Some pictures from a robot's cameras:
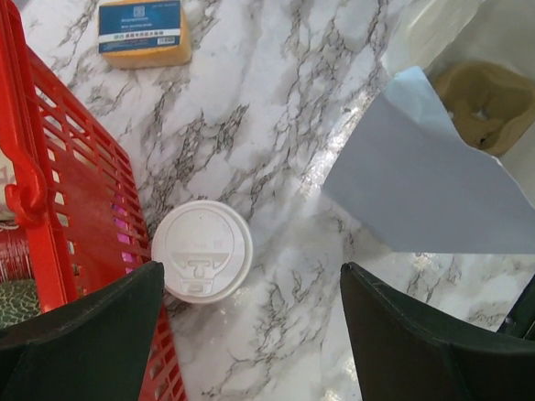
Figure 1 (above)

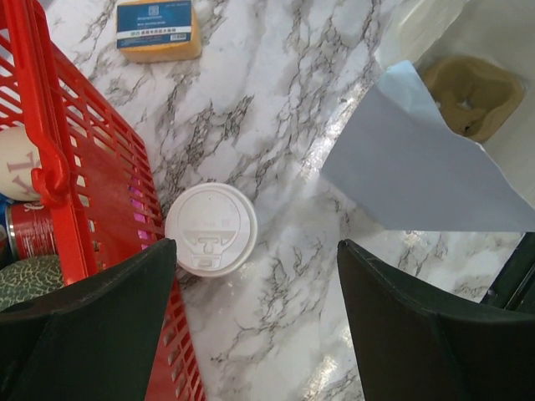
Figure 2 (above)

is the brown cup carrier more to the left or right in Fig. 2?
right

